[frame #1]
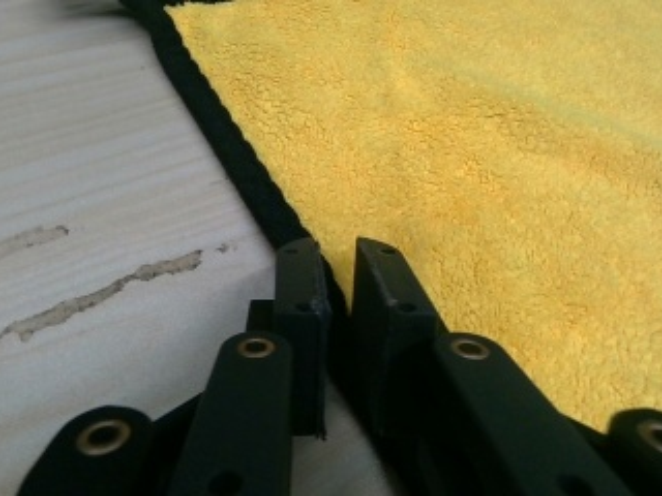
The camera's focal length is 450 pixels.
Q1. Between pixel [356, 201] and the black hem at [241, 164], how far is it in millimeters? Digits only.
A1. 37

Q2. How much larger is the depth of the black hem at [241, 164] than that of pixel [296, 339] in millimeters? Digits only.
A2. 62

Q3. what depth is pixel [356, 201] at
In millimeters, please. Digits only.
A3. 134

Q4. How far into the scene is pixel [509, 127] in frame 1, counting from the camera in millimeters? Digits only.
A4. 159

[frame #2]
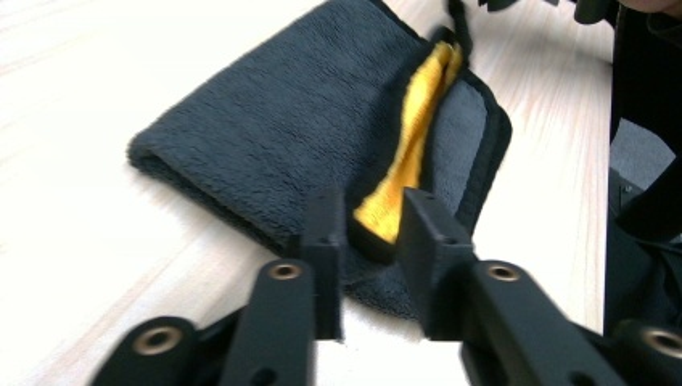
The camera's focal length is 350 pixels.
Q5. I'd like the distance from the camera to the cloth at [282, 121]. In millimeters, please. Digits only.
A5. 185

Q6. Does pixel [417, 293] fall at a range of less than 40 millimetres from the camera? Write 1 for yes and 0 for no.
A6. 0

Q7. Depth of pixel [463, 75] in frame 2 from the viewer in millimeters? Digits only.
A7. 249

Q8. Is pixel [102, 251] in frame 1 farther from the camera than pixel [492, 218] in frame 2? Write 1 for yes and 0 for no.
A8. 0

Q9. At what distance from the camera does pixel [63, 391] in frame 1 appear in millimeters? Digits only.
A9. 96

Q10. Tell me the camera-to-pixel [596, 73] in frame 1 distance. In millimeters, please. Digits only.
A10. 182

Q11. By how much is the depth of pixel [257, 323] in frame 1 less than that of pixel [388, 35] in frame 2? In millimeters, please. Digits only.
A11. 164

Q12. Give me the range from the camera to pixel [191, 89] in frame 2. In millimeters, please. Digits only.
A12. 195

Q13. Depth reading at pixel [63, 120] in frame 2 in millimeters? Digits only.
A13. 164

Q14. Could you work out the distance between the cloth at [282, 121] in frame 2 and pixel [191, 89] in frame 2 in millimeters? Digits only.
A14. 58

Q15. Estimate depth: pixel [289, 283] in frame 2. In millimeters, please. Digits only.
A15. 64

